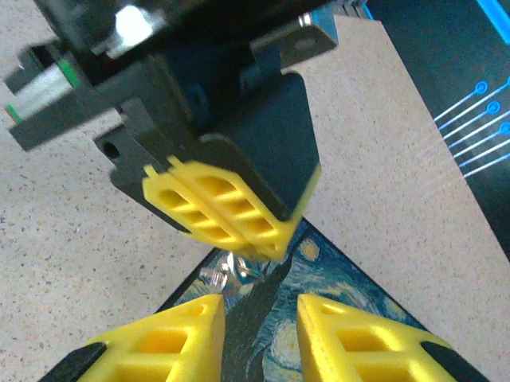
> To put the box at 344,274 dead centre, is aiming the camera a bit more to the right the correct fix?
yes
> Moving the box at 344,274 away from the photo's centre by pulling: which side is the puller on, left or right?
right
